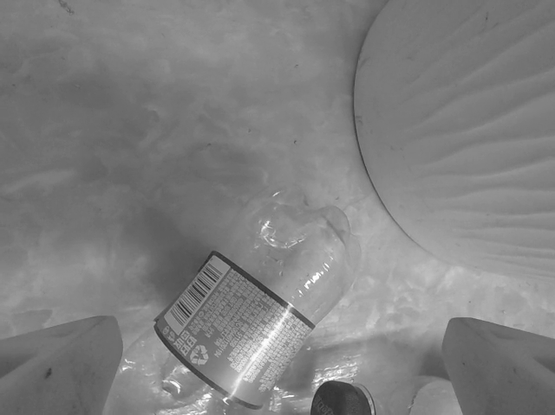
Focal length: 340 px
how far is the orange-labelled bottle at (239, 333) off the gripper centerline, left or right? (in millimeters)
left by 16 millimeters
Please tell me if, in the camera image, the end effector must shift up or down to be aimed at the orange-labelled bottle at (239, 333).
down
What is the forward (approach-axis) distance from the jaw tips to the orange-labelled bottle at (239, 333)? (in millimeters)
about 20 millimeters
